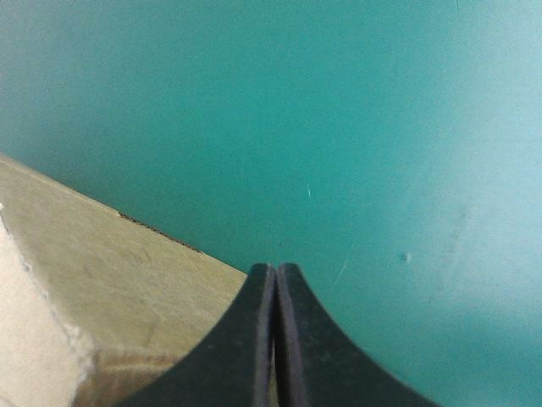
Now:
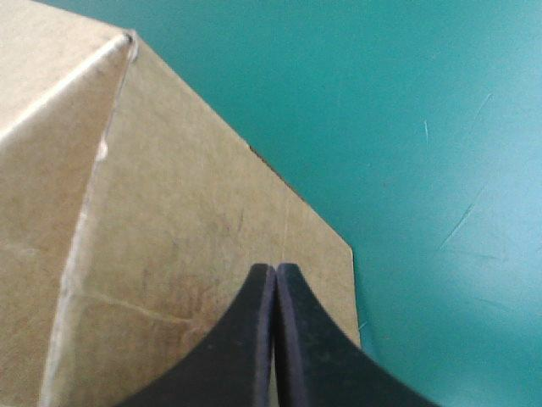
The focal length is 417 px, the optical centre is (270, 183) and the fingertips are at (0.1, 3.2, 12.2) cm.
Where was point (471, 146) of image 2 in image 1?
[346, 207]
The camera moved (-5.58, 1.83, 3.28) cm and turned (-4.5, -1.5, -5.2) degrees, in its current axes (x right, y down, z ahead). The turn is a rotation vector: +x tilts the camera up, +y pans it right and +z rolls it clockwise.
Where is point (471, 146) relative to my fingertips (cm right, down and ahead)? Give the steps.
Match in image 1: (346, 207)
Lens distortion: small
Without the rotation = (346, 207) rotated by (4.5, 1.5, 5.2) degrees = (356, 182)
Parallax in x = 356 − 471 = -115 px
Pixels from centre = 356 − 270 = 86 px
Depth = (focal length × move right − pixels from centre × move ahead) / parallax = (417 × (-5.58) − 86 × 3.28) / (-115) = (-2326.86 − 282.08) / (-115) = -2608.94 / (-115) = 22.7 cm
Right of the camera = (x − centre x) × depth / focal length = (471 − 270) × 22.7 / 417 = 10.9 cm
Down from the camera = (y − centre y) × depth / focal length = (146 − 183) × 22.7 / 417 = -2.0 cm
From the fingertips = (right, down, depth) − fingertips = (10.9, -2.0, 22.7) − (0.1, 3.2, 12.2) = (10.8, -5.2, 10.5) cm
If I closed now, would that point be between the fingertips? no
